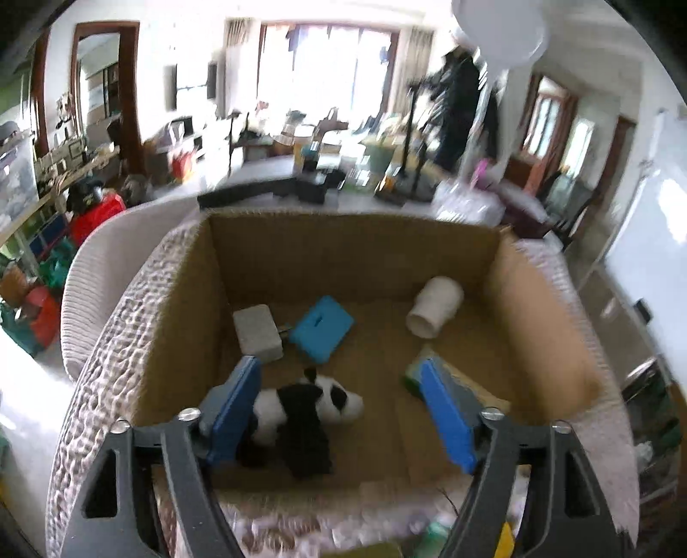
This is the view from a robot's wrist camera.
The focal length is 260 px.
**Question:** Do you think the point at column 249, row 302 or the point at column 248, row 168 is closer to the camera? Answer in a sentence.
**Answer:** That's the point at column 249, row 302.

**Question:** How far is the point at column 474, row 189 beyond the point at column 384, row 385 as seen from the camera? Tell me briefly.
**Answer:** 24.2 centimeters.

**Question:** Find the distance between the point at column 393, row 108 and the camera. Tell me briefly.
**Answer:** About 351.0 centimeters.

